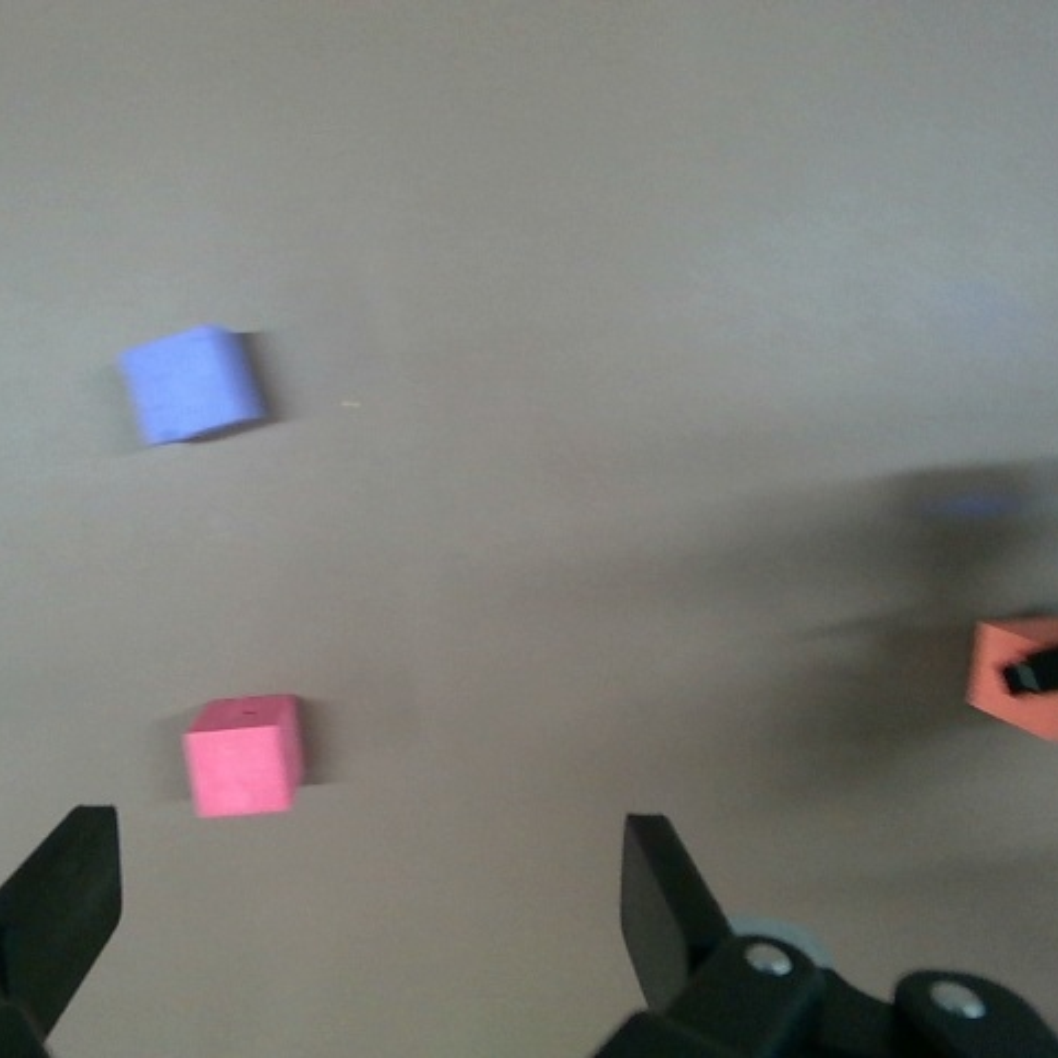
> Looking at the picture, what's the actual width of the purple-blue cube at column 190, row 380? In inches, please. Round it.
around 3 inches
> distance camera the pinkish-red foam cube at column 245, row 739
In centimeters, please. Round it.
around 55 centimeters
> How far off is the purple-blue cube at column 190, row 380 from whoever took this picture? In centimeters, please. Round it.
around 51 centimeters
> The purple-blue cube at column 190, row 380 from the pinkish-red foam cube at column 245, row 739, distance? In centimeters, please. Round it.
around 23 centimeters
